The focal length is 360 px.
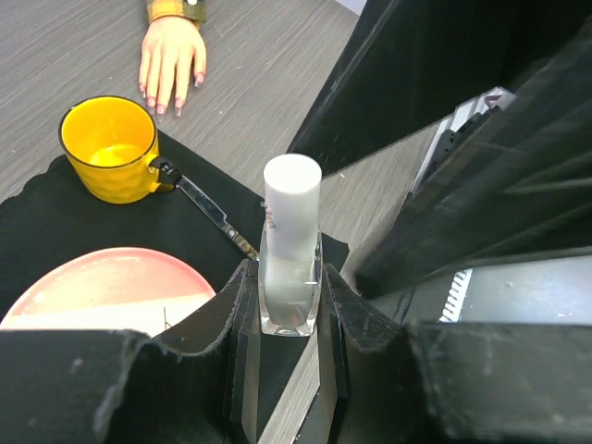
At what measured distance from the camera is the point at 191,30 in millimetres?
514

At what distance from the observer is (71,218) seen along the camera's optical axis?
1.275 feet

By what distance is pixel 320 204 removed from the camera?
0.486 metres

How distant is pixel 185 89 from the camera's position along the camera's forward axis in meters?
0.485

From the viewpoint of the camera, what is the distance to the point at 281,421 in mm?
366

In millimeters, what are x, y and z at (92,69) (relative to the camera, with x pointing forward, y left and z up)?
(481, 273, 207)

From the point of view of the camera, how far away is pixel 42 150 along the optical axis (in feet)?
1.373

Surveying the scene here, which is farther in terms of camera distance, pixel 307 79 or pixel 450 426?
pixel 307 79

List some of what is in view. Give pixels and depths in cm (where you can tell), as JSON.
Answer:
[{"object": "white cap", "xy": [292, 190], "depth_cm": 9.3}, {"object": "knife", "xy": [213, 213], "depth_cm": 43.2}, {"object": "small clear bottle", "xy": [290, 268]}, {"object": "yellow mug", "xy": [109, 148], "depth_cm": 42.2}]

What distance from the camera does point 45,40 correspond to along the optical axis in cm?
48.1

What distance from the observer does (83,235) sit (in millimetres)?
385

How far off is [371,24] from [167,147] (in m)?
0.407

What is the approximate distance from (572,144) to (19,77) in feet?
1.898

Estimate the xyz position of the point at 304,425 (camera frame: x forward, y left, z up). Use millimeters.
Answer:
(370, -8, -206)

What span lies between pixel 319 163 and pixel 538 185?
6.0cm

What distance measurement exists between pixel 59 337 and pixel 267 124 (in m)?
0.509

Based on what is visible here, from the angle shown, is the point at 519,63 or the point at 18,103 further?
the point at 18,103

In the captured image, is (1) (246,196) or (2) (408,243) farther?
(1) (246,196)
